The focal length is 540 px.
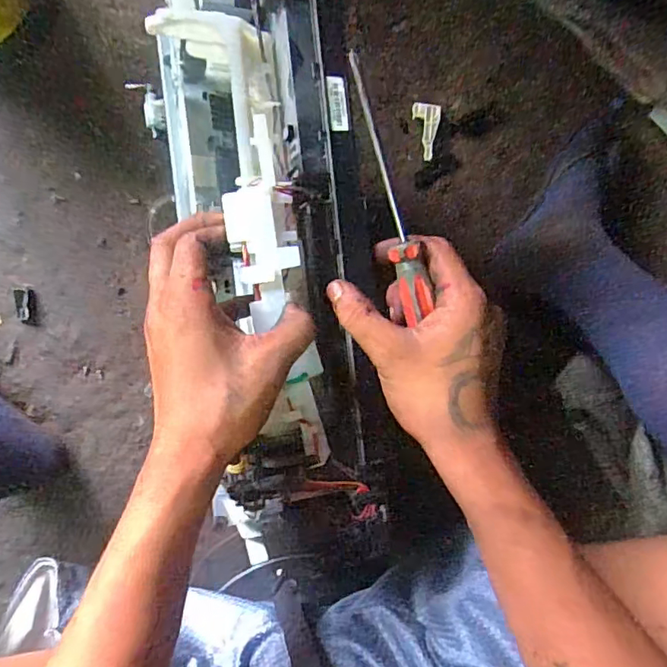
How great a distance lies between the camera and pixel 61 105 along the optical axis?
2.051ft

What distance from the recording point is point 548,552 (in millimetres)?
286

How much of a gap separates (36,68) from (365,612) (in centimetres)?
66.9

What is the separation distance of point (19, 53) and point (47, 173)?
13.7 centimetres

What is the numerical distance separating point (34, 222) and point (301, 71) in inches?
16.96

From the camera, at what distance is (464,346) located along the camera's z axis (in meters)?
0.301

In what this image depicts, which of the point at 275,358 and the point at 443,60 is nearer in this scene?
the point at 275,358

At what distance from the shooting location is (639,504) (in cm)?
57.9

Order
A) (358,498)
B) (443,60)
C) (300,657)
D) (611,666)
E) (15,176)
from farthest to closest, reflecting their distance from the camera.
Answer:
1. (443,60)
2. (15,176)
3. (358,498)
4. (300,657)
5. (611,666)

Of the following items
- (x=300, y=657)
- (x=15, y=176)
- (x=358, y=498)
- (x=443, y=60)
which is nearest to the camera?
(x=300, y=657)

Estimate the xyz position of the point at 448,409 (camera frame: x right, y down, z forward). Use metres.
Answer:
(0.064, 0.042, 0.300)

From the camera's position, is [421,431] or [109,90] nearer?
[421,431]

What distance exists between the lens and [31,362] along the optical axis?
61.3cm

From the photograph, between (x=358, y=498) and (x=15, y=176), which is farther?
(x=15, y=176)

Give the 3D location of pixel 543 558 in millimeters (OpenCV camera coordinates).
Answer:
(112, 120, 285)

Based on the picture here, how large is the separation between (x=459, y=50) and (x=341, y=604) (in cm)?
65.3

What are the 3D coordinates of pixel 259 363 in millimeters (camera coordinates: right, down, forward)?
(-39, 16, 281)

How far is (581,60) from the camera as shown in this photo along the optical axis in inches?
27.02

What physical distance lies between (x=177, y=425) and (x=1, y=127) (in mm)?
530

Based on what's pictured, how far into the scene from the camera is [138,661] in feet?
0.836

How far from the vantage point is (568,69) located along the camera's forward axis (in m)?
0.693

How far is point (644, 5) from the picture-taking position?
0.696m
